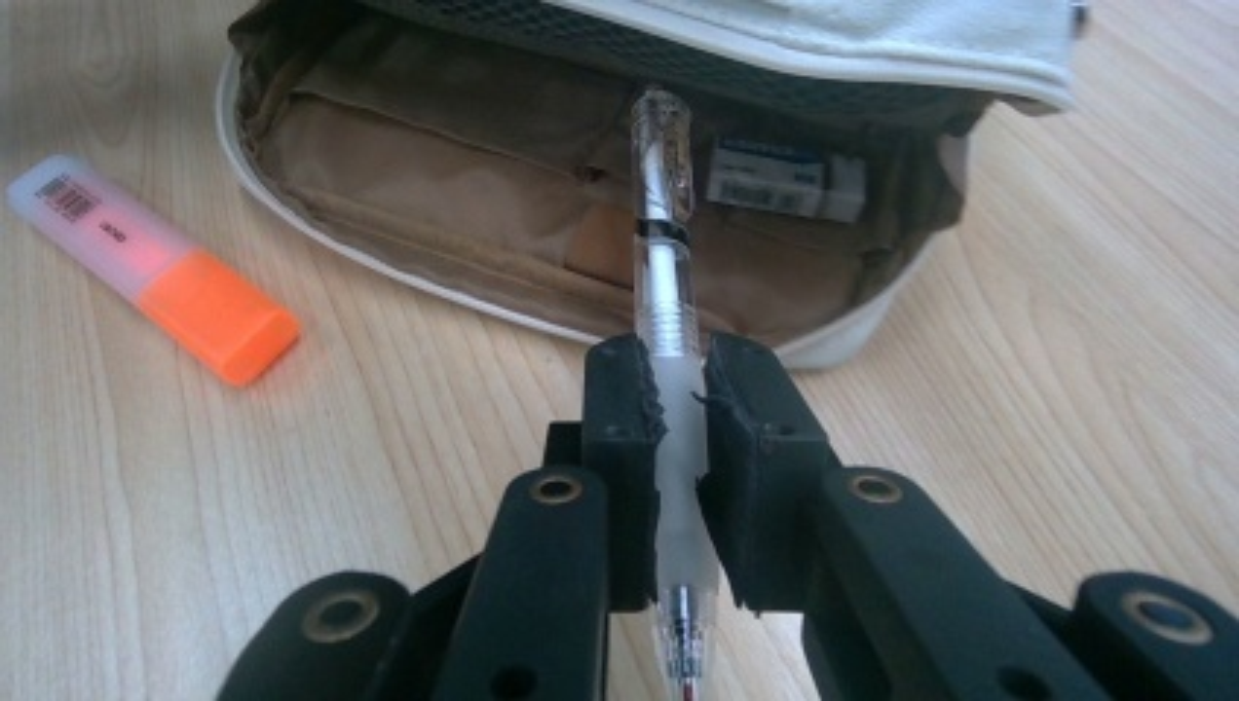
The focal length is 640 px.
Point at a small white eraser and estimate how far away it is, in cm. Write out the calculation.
Location: (781, 170)
Edges: (712, 168), (862, 193)
Apparent size = √((862 - 712)² + (193 - 168)²) = 152 px
Real size ≈ 4.2 cm
Distance from the camera = focal length · real size / apparent size = 640 · 4.2 / 152 = 17.7 cm
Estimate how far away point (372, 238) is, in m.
0.19
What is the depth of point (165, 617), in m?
0.15
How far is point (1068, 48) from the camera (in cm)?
11.3
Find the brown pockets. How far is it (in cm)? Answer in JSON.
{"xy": [480, 176], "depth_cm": 20.6}
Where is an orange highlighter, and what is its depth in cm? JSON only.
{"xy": [147, 264], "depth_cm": 18.3}
